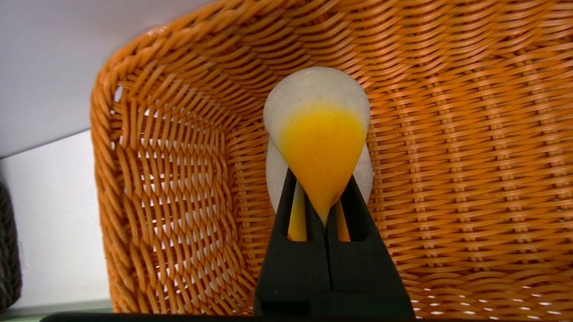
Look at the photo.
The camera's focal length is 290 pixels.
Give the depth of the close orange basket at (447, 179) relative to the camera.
17.3 cm.
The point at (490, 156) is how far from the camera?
16.7 cm.
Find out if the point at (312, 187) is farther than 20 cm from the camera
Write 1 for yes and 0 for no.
0
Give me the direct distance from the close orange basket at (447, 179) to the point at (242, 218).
13.8 cm.
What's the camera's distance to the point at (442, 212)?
17.3 cm.
